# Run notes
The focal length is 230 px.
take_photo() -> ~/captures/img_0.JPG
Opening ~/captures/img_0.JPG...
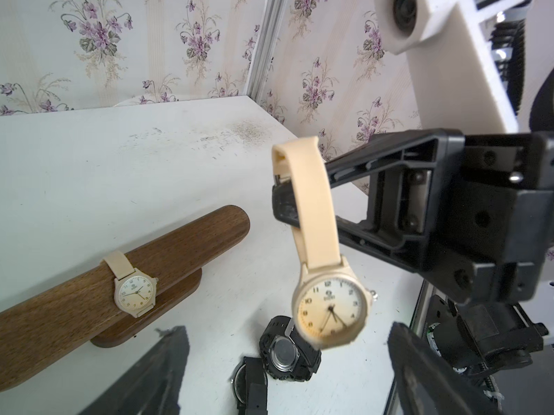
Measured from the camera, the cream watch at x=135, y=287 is 22.1cm away.
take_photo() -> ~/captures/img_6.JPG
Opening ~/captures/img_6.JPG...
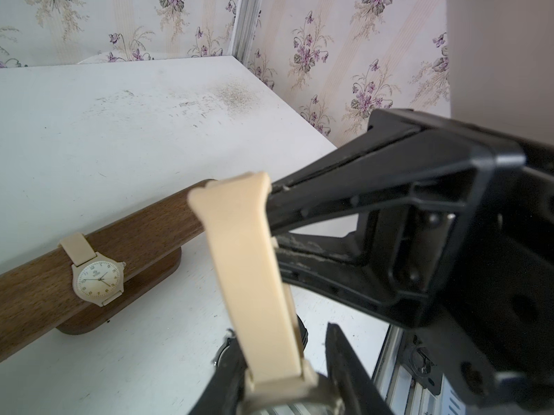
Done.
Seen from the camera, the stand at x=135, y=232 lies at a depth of 22.9cm.
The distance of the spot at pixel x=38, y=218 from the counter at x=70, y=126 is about 15.8cm.
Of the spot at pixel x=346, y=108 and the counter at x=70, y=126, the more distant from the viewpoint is the spot at pixel x=346, y=108.
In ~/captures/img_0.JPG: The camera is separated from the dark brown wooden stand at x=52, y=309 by 19.6cm.
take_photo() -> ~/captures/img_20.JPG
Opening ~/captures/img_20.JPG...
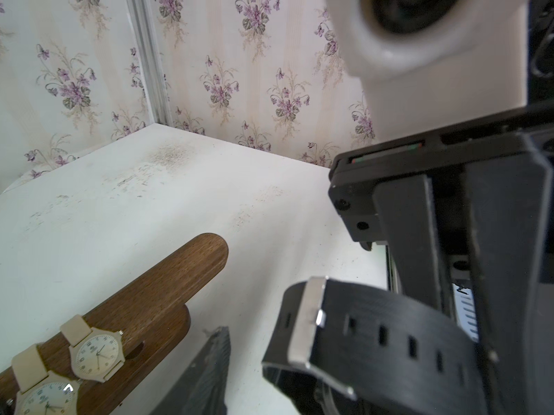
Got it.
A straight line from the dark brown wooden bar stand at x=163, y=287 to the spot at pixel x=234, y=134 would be 59.9cm long.
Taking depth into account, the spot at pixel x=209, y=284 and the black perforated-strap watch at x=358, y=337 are 32.6cm apart.
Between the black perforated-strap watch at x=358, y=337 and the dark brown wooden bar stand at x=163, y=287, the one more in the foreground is the black perforated-strap watch.
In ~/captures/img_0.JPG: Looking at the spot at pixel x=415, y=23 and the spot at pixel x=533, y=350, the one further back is the spot at pixel x=533, y=350.
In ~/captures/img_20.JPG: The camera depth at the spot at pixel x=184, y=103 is 76.8cm.
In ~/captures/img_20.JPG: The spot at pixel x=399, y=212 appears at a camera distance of 8.7cm.
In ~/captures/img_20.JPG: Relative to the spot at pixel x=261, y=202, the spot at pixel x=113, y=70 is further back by 13.6cm.
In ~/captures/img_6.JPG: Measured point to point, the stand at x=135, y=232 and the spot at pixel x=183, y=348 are 13.0cm apart.
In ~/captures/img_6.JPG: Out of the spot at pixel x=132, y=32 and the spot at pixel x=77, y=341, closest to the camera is the spot at pixel x=77, y=341.
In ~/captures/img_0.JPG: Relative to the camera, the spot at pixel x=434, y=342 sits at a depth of 37.3cm.
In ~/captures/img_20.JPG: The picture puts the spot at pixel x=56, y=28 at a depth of 50.9cm.
